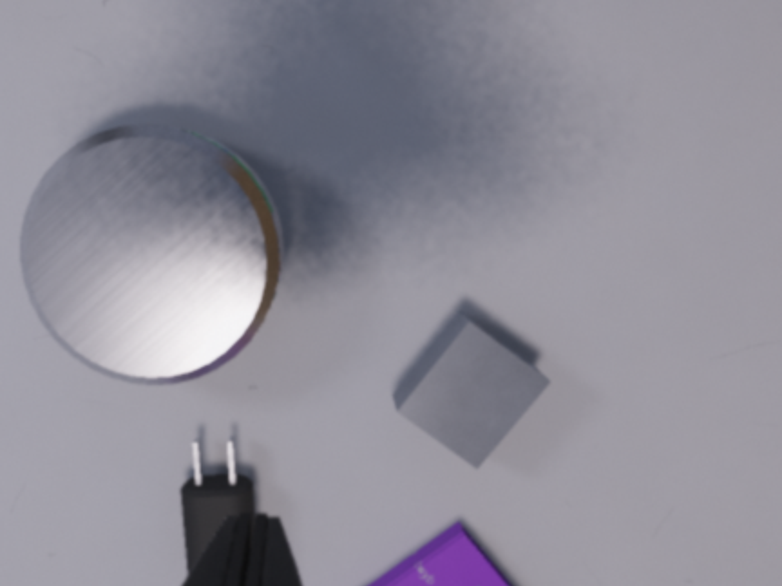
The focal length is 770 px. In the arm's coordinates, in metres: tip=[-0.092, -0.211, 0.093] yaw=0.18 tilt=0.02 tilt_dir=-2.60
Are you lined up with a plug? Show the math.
Plug: pixel (212, 501)
Where the gripper would land: (285, 367)
Offset right in the image ≈ -0.026 m
Offset up in the image ≈ -0.046 m
Image right, in the arm's axes = (cos(yaw), sin(yaw)) = (cos(0.18), sin(0.18)) = (0.984, 0.179)
Image up, in the arm's axes = (-sin(yaw), cos(yaw)) = (-0.179, 0.984)
Move = offset right · image right + offset up · image up = -0.026 · (0.984, 0.179) + (-0.046) · (-0.179, 0.984) = (-0.017, -0.050) m
Target = tip + move = (-0.092, -0.211) + (-0.017, -0.050) = (-0.109, -0.261) m
Length of the move = √((-0.017)² + (-0.050)²) = 0.053 m
Lined up (within 0.02 m)? 0.053 ≥ 0.02, so no
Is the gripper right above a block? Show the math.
Block: pixel (469, 389)
Where the gripper would land: (285, 367)
Offset right in the image ≈ 0.064 m
Offset up in the image ≈ -0.001 m
Image right, in the arm's axes = (cos(yaw), sin(yaw)) = (cos(0.18), sin(0.18)) = (0.984, 0.179)
Image up, in the arm's axes = (-sin(yaw), cos(yaw)) = (-0.179, 0.984)
Move = offset right · image right + offset up · image up = 0.064 · (0.984, 0.179) + (-0.001) · (-0.179, 0.984) = (0.063, 0.010) m
Target = tip + move = (-0.092, -0.211) + (0.063, 0.010) = (-0.029, -0.201) m
Length of the move = √(0.063² + 0.010²) = 0.064 m
Lined up (within 0.02 m)? 0.064 ≥ 0.02, so no
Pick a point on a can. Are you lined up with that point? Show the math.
Can: pixel (151, 254)
Where the gripper would land: (285, 367)
Offset right in the image ≈ -0.041 m
Offset up in the image ≈ 0.046 m
Image right, in the arm's axes = (cos(yaw), sin(yaw)) = (cos(0.18), sin(0.18)) = (0.984, 0.179)
Image up, in the arm's axes = (-sin(yaw), cos(yaw)) = (-0.179, 0.984)
Move = offset right · image right + offset up · image up = -0.041 · (0.984, 0.179) + 0.046 · (-0.179, 0.984) = (-0.049, 0.038) m
Target = tip + move = (-0.092, -0.211) + (-0.049, 0.038) = (-0.141, -0.173) m
Length of the move = √((-0.049)² + 0.038²) = 0.062 m
Lined up (within 0.02 m)? 0.062 ≥ 0.02, so no
